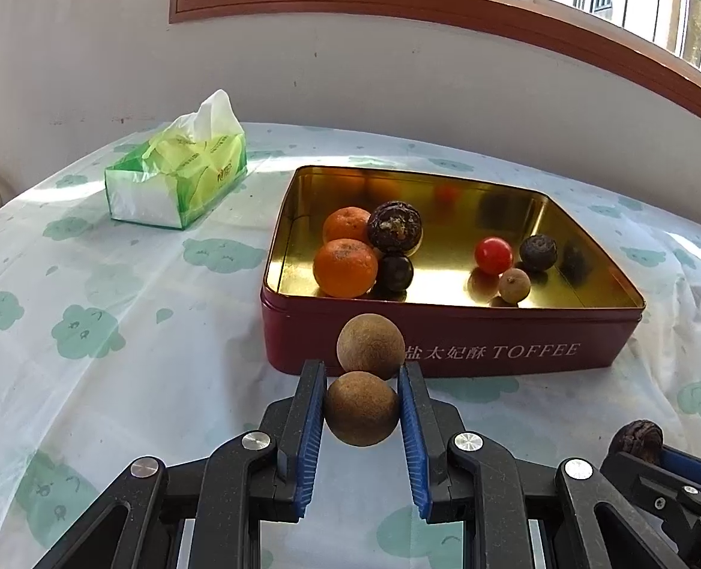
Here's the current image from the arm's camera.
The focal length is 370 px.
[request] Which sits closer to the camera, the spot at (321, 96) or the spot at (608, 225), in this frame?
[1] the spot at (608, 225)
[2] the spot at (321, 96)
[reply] 1
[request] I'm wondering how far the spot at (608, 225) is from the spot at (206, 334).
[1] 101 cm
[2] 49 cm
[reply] 2
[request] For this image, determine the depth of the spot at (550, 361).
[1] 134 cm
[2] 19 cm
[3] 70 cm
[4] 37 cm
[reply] 2
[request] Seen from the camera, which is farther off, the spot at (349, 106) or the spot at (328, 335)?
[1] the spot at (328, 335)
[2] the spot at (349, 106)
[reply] 2
